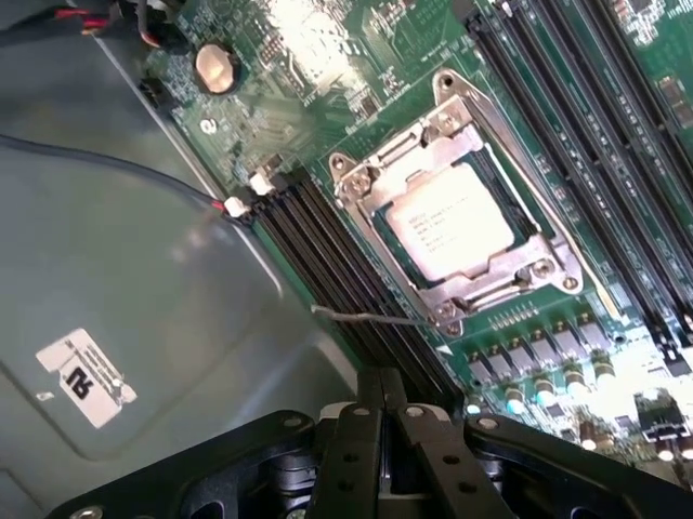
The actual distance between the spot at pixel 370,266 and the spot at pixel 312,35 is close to 104mm.
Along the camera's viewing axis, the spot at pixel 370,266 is 207mm out.
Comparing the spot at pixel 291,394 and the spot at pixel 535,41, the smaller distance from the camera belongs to the spot at pixel 535,41.
